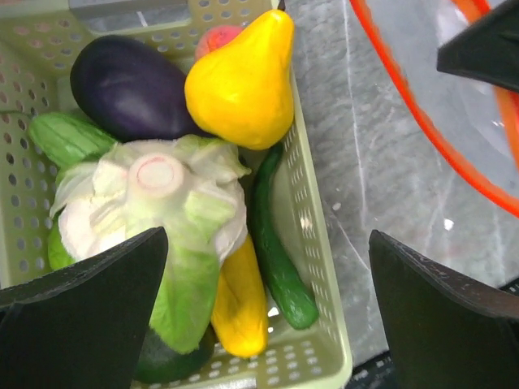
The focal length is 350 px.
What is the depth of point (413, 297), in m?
0.10
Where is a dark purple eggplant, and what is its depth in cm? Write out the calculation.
Location: (126, 80)
Edge pixels: (113, 136), (170, 63)
Apparent span = √((170 − 113)² + (136 − 63)²) = 93 px
Physical span ≈ 7.0 cm
Distance = focal length × physical span ÷ apparent span = 350 × 7.0 ÷ 93 = 26.3 cm
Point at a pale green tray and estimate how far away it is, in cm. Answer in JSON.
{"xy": [32, 36], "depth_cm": 25.5}
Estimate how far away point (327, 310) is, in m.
0.25
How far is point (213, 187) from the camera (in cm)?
21.0
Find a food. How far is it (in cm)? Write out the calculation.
Location: (238, 88)
Edge pixels: (238, 144), (239, 33)
Apparent span = √((239 − 238)² + (144 − 33)²) = 111 px
Physical span ≈ 6.9 cm
Distance = focal length × physical span ÷ apparent span = 350 × 6.9 ÷ 111 = 21.8 cm
